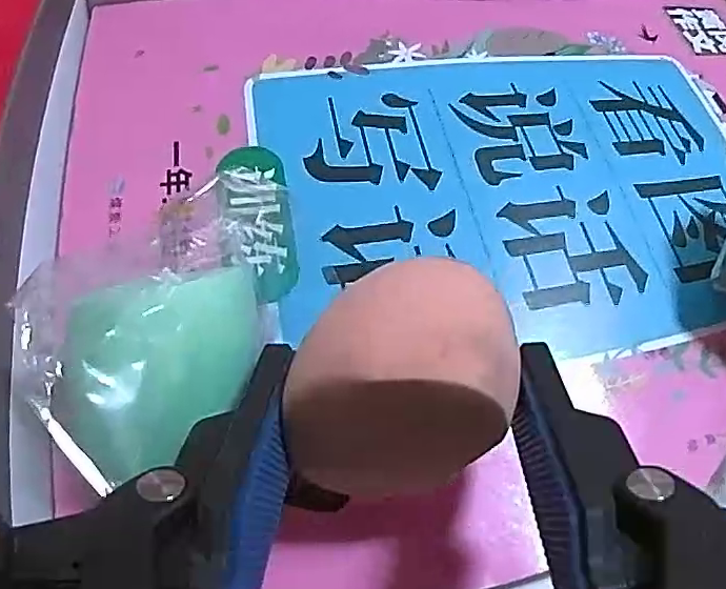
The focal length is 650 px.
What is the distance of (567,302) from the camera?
0.549 ft

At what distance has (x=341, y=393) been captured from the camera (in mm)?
98

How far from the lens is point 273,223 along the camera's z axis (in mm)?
174

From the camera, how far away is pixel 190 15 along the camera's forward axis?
0.692 ft

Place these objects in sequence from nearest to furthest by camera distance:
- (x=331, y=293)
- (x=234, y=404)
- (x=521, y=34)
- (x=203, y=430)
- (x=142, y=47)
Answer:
1. (x=203, y=430)
2. (x=234, y=404)
3. (x=331, y=293)
4. (x=142, y=47)
5. (x=521, y=34)

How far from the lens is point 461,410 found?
0.324 ft

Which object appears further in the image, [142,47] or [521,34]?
[521,34]

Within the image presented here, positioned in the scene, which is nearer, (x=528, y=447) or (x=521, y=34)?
(x=528, y=447)

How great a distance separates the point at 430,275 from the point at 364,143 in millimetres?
92

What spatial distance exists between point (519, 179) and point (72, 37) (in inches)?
6.17

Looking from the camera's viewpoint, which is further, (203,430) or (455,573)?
(455,573)

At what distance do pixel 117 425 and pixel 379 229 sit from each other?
0.09 meters

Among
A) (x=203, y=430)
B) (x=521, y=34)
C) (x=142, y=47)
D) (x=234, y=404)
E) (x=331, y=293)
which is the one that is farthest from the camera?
(x=521, y=34)

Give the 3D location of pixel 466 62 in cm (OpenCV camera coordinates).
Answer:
(3.5, -7.9, 21.0)

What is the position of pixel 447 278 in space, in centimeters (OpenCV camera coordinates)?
(1.4, -0.3, 10.9)

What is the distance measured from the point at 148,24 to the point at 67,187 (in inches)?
2.89

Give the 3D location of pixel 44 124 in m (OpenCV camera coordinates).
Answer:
(-0.095, -0.047, 0.170)

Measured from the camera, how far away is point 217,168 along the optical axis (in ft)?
0.59

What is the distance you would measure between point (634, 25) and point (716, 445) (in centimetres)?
17.4

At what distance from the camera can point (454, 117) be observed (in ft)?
0.65

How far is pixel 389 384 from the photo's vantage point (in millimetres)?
95

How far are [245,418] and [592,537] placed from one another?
0.05 m

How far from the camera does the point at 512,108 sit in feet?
0.66
